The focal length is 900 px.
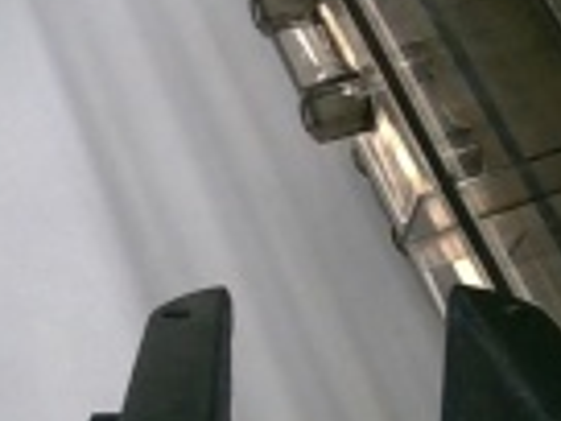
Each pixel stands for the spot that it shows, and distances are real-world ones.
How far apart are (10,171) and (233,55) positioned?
2.97 inches

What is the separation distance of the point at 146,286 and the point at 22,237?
0.038 meters

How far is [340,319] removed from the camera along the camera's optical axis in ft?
0.783

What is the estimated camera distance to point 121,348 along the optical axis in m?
0.232

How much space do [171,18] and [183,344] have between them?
208 mm

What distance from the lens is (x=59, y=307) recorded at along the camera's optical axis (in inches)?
9.33

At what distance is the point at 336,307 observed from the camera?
9.46 inches

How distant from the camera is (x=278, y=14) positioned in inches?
6.80

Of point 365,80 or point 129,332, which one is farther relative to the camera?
point 129,332

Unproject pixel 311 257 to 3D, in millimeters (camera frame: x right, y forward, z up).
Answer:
(8, 247, -13)

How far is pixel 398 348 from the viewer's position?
236 mm

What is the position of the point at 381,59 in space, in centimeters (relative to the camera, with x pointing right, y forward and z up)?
(1.8, 16.0, 2.6)

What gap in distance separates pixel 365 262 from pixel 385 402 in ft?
0.131

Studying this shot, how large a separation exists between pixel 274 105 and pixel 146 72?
40mm

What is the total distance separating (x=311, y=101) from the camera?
0.532ft

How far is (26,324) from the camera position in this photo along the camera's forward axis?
0.234 metres

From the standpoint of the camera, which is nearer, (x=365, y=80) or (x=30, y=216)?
(x=365, y=80)

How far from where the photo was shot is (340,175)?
0.259 m

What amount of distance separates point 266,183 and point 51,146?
6.3 cm

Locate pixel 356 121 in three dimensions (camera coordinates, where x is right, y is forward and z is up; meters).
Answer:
(0.014, 0.165, 0.016)
